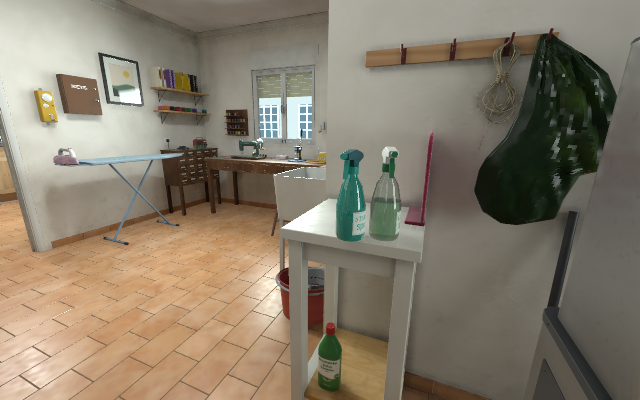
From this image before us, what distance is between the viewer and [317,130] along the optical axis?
11.823 ft

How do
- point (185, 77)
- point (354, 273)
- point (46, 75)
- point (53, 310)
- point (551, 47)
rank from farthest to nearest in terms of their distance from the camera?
point (185, 77) → point (46, 75) → point (53, 310) → point (354, 273) → point (551, 47)

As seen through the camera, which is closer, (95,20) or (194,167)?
(95,20)

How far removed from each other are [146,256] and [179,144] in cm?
196.3

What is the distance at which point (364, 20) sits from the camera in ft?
3.299

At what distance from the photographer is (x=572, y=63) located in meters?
0.757

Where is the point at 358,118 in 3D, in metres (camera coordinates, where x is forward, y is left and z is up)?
(1.095, -0.158, 0.333)

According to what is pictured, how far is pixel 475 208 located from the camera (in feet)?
3.296

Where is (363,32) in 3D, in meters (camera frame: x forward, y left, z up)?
(1.016, -0.165, 0.636)

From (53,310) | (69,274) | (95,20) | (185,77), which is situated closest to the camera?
(53,310)

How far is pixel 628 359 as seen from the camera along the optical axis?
296 mm

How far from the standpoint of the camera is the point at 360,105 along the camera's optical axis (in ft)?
3.545

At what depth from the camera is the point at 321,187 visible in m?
1.837

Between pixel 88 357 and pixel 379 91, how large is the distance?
6.447 feet

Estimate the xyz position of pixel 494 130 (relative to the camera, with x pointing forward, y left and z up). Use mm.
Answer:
(927, -605, 241)

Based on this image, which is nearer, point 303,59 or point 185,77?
point 303,59

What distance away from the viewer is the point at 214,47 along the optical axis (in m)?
3.925

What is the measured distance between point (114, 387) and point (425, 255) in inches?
61.16

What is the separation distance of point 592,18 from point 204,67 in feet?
14.505

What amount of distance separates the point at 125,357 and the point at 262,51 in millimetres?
3622

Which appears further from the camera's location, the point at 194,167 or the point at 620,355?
the point at 194,167

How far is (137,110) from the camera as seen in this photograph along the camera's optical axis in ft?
10.893

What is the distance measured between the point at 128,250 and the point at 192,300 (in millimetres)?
1288
